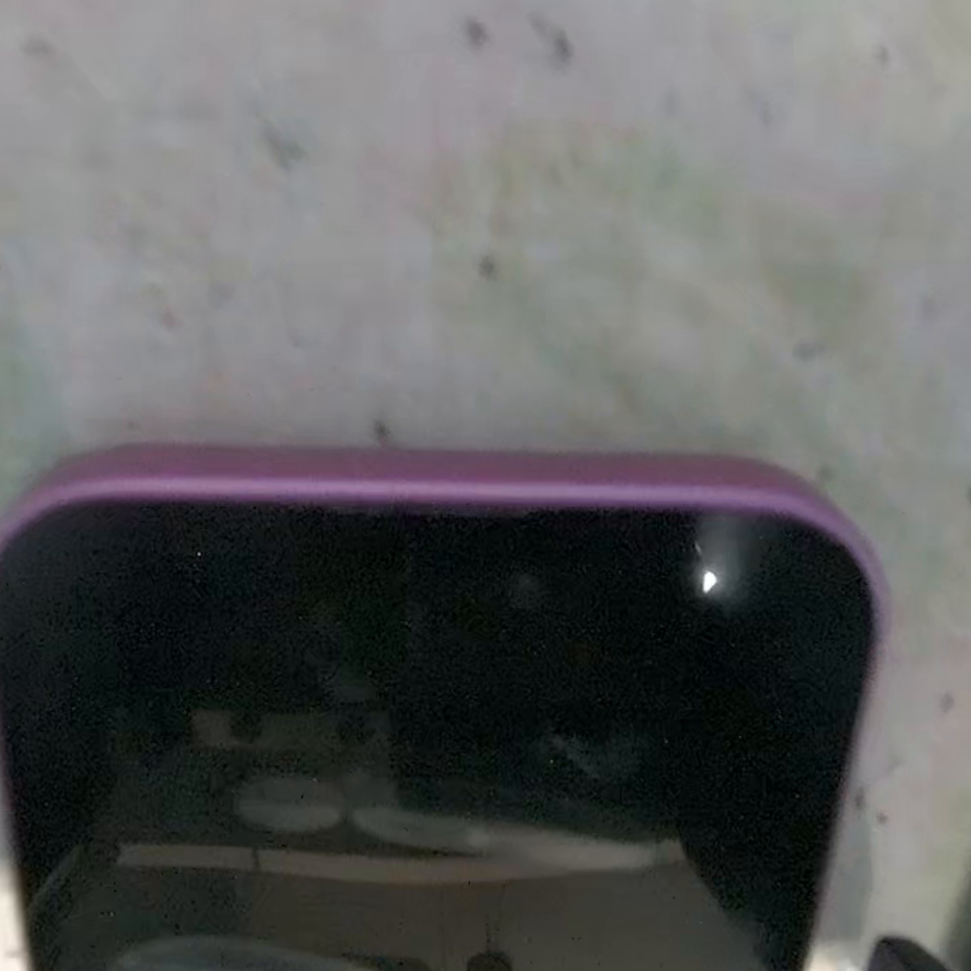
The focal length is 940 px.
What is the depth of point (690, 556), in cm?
7.7
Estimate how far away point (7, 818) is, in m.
0.08
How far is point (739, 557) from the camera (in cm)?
7.7
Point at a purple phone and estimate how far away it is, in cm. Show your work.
Position in the image: (427, 721)
Opposite edges: (10, 826), (833, 826)
Size in the image = 833 - 10 = 823 px
True size ≈ 7.4 cm
Depth = focal length × true size / size in the image = 940 × 7.4 / 823 = 8.5 cm
